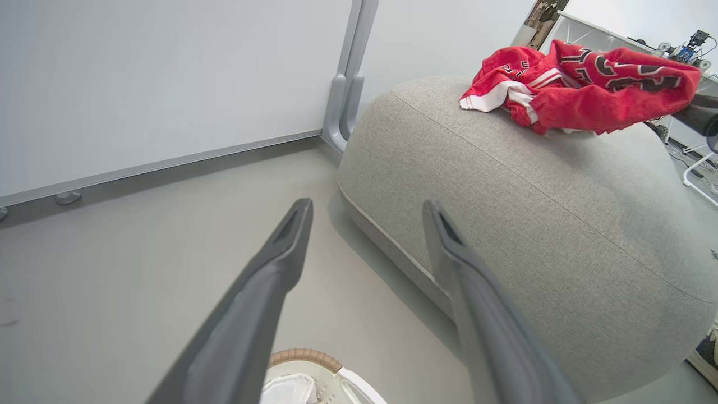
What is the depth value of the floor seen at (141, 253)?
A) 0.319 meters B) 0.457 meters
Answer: B)
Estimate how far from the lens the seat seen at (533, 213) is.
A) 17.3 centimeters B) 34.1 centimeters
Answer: B)
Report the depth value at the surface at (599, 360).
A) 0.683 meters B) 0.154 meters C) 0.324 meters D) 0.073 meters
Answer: C)
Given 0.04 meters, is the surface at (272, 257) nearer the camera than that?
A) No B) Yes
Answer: A)
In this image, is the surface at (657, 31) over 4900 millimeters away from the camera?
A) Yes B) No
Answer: B)
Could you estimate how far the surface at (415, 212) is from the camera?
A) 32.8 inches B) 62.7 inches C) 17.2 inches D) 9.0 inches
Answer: C)
